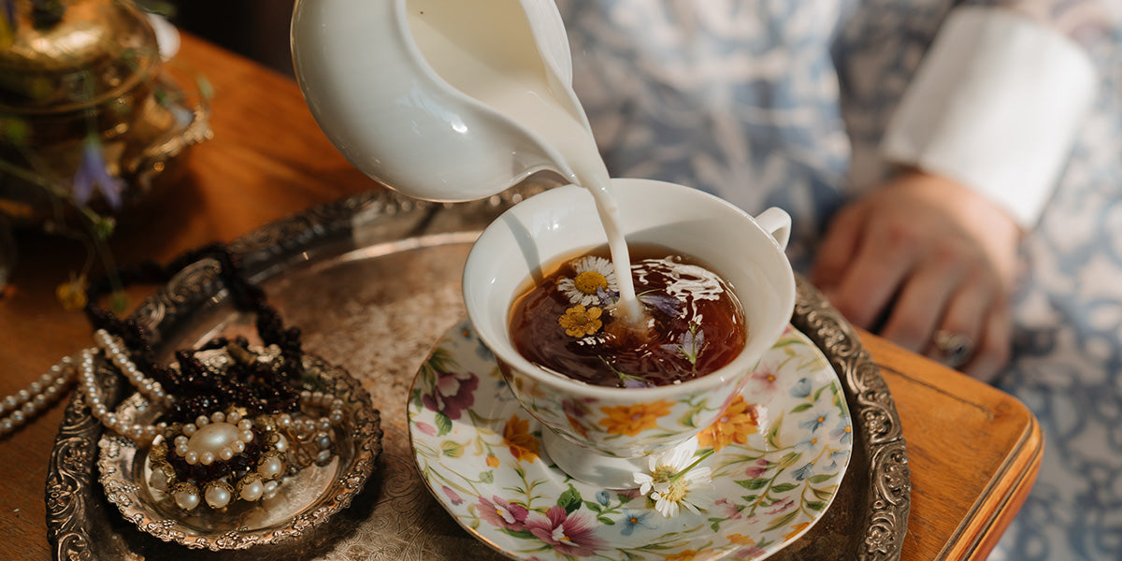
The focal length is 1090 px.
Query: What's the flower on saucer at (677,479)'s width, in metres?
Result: 0.023m.
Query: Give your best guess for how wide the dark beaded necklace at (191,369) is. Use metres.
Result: 0.078m.
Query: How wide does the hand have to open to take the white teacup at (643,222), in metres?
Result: 0.096m.
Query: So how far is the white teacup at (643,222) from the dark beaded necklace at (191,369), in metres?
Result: 0.156m.
